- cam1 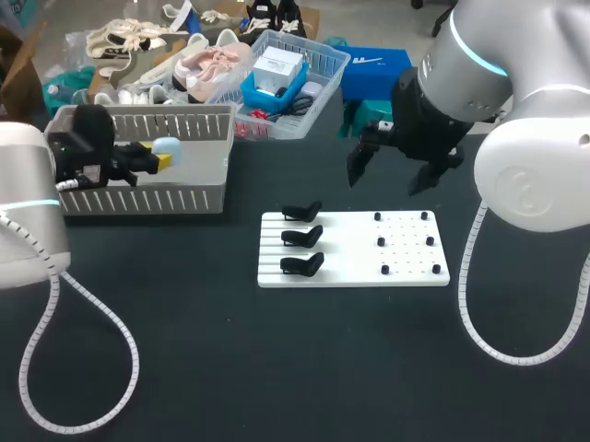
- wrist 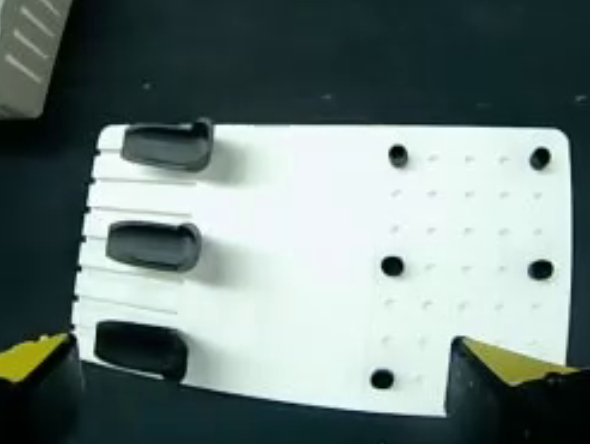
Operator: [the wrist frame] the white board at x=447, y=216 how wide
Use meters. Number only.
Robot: 0.159
